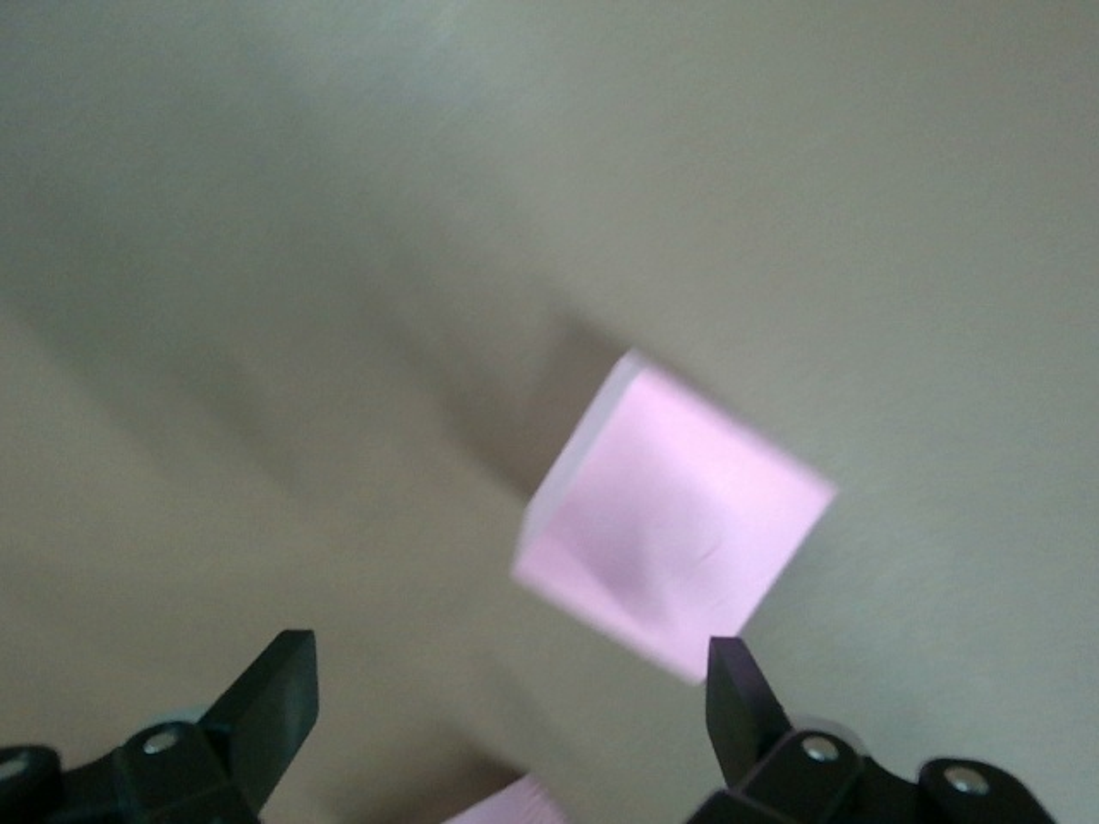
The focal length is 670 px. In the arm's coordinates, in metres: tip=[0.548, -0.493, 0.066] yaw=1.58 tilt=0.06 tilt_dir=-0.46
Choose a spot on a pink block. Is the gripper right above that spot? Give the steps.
Pink block: at (665, 519)
Where the gripper would land: (531, 565)
Offset right in the picture ≈ 0.038 m
Offset up in the picture ≈ 0.034 m
Picture right, in the arm's axes = (cos(yaw), sin(yaw)) = (cos(1.58), sin(1.58)) = (-0.009, 1.000)
Picture up, in the arm's axes = (-sin(yaw), cos(yaw)) = (-1.000, -0.009)
Move = offset right * picture right + offset up * picture up = 0.038 * (-0.009, 1.000) + 0.034 * (-1.000, -0.009) = (-0.034, 0.038) m
Goal = tip + move = (0.548, -0.493) + (-0.034, 0.038) = (0.514, -0.455) m
Distance to move = sqrt((-0.034)^2 + 0.038^2) = 0.051 m
Lined up (within 0.02 m)? 0.051 >= 0.02, so no
